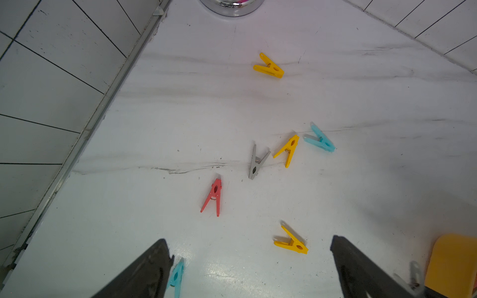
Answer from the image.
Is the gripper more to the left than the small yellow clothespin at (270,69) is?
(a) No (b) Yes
(b) Yes
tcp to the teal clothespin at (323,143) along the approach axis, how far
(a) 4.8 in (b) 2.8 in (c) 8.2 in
(c) 8.2 in
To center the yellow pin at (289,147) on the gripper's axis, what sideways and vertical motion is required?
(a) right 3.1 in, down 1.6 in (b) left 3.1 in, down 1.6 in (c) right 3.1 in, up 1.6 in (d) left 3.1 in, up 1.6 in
(a) right 3.1 in, down 1.6 in
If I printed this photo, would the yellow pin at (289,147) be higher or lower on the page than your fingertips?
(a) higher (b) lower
(a) higher
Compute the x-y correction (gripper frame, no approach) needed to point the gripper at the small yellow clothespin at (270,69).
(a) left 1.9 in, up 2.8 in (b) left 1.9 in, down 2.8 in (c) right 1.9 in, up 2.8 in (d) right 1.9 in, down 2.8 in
(c) right 1.9 in, up 2.8 in
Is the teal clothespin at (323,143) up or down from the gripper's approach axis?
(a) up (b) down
(b) down
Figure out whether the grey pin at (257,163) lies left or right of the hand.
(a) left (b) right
(b) right
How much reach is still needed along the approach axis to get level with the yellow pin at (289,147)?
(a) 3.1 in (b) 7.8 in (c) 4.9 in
(b) 7.8 in
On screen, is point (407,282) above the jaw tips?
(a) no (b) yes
(a) no
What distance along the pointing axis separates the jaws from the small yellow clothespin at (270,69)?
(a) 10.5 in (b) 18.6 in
(a) 10.5 in
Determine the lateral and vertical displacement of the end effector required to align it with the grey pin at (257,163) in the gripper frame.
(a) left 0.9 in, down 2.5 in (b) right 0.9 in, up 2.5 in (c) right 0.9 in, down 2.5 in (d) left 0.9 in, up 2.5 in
(c) right 0.9 in, down 2.5 in
